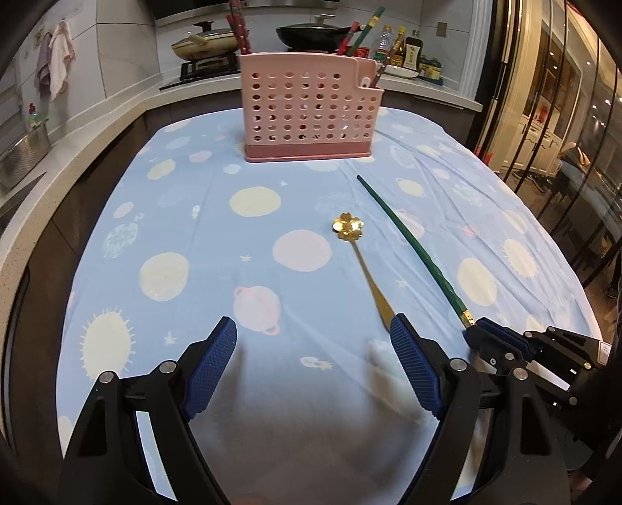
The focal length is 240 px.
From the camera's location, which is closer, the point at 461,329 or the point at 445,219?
the point at 461,329

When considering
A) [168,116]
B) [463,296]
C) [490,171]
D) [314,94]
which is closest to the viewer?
[463,296]

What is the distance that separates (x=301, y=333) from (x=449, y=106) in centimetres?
104.5

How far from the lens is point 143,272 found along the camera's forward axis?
176 millimetres

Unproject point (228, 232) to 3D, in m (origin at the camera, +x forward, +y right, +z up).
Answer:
(0.212, -0.077, 0.018)

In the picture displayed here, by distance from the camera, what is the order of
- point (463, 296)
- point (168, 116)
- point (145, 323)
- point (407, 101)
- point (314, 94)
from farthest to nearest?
point (407, 101)
point (168, 116)
point (314, 94)
point (463, 296)
point (145, 323)

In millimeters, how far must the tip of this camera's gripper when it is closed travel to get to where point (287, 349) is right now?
39

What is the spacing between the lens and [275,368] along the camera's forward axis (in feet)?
0.460

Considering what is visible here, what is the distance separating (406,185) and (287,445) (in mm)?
301

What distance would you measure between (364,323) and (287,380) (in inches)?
2.66

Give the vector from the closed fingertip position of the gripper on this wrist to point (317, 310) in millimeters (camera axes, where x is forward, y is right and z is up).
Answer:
(39, 4, -7)

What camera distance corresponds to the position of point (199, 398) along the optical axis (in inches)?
2.72

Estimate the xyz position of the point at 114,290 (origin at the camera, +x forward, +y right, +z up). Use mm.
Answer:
(161, -179, -35)

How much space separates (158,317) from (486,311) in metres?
0.277

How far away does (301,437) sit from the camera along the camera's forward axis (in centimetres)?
11.2

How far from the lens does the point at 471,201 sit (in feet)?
0.913

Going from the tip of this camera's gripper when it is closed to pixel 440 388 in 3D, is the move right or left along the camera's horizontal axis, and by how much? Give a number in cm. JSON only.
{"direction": "right", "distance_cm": 4.5}

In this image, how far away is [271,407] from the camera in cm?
12.3

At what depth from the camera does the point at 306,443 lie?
10.9 centimetres

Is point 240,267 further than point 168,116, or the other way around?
point 168,116

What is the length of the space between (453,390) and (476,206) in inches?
11.76

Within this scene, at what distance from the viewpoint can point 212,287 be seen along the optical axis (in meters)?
0.174

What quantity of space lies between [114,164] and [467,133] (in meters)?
1.333

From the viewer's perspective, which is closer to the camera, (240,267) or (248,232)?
(240,267)

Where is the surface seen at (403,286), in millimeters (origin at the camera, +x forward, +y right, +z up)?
(185, 75, -28)

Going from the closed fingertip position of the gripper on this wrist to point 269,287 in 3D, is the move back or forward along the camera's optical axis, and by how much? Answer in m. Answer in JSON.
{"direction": "forward", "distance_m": 0.048}

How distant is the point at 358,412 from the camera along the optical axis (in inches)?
4.83
